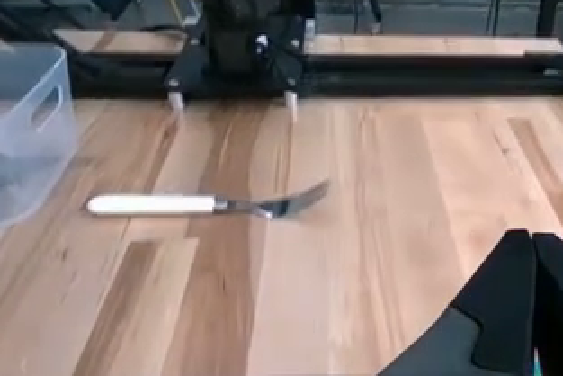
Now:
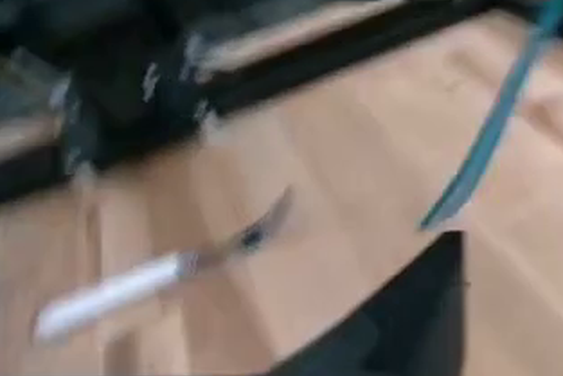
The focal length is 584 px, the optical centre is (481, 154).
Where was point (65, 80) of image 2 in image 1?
[197, 12]
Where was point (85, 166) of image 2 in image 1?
[178, 93]
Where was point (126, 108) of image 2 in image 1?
[230, 58]
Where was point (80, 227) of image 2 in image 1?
[156, 138]
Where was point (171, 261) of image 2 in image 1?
[210, 197]
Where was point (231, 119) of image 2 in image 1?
[309, 102]
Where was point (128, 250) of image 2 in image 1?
[182, 174]
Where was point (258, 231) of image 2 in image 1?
[287, 202]
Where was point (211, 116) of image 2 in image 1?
[294, 92]
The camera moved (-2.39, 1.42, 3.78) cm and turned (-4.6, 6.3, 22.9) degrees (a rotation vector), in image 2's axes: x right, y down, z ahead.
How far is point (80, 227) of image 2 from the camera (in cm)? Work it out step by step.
In image 1: (156, 138)
Lens distortion: too large to triangulate
Depth by eye ≈ 44.0 cm
